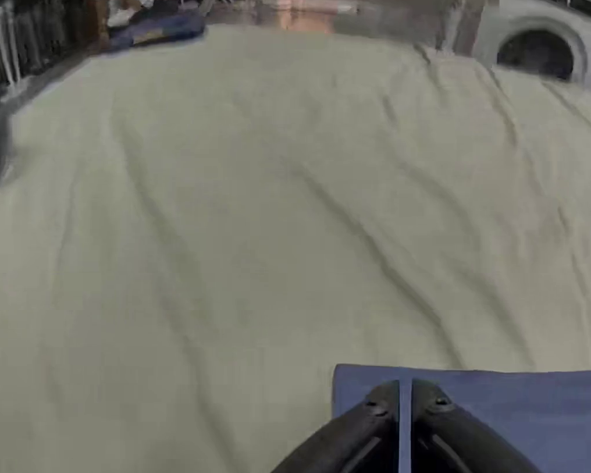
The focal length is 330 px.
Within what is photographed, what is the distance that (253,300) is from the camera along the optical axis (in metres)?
0.238

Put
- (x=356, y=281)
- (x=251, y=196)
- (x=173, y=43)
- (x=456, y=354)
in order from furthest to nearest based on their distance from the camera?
(x=173, y=43) > (x=251, y=196) > (x=356, y=281) > (x=456, y=354)

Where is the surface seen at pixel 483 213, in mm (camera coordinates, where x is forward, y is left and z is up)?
(282, -179, 23)

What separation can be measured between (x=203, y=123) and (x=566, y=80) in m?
1.441

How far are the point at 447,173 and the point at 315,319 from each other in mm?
219

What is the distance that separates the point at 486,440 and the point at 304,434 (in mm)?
138

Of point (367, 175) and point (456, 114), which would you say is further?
point (456, 114)

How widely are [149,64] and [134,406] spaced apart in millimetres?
621

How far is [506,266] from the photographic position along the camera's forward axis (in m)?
0.239

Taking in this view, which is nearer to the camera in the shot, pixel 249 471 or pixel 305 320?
pixel 249 471

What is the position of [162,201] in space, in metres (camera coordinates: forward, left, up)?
(0.312, 0.131, 0.033)

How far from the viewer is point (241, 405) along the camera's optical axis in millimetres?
192

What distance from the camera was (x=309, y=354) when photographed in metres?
0.210

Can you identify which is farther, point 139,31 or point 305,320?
point 139,31

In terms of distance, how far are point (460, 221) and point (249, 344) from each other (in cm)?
21.1

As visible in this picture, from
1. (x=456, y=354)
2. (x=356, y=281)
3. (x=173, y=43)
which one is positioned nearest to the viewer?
(x=456, y=354)

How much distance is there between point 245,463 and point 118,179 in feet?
0.989

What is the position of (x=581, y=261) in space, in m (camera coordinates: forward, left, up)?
(0.232, -0.269, -0.025)

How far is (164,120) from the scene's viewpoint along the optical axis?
417 millimetres

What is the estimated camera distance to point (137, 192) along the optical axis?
0.322 m

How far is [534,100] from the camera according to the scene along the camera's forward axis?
0.481 meters

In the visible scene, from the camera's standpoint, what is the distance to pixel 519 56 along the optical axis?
99.5 cm

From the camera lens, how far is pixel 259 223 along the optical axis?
28.6 centimetres
